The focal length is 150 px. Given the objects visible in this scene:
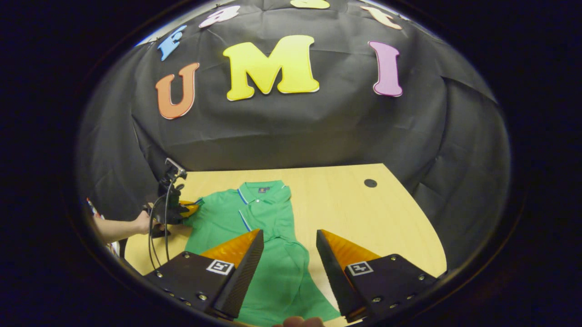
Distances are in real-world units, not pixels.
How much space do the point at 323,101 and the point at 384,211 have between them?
0.473m

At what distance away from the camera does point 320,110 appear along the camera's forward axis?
49.0 cm

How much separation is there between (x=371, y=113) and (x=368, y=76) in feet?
0.578

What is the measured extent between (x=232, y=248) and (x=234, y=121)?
21.35 inches

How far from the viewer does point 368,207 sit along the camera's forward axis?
0.392 meters

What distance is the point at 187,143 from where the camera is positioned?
1.848ft

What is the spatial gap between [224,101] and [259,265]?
62.4 cm

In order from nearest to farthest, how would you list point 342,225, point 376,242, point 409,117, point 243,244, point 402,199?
point 243,244 → point 376,242 → point 342,225 → point 402,199 → point 409,117

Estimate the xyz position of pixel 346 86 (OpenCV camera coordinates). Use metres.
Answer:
(0.199, -0.336, 0.429)

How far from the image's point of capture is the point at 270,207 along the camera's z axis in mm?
416

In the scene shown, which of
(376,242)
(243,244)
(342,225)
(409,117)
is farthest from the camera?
(409,117)

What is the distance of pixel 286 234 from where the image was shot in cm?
32.6

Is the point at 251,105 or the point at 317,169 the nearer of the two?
the point at 251,105

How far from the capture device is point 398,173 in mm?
633

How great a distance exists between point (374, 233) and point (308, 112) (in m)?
0.495

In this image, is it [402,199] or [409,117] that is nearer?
[402,199]

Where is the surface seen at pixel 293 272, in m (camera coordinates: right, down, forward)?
(0.004, 0.252, 0.233)

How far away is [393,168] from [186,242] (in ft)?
3.051

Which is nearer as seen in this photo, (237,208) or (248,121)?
(237,208)

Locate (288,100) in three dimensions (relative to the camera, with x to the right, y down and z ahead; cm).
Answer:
(-1.5, -27.9, 47.7)

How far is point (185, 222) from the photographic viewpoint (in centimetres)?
34.9

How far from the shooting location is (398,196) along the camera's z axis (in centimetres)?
41.0

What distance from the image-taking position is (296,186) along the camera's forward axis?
522mm
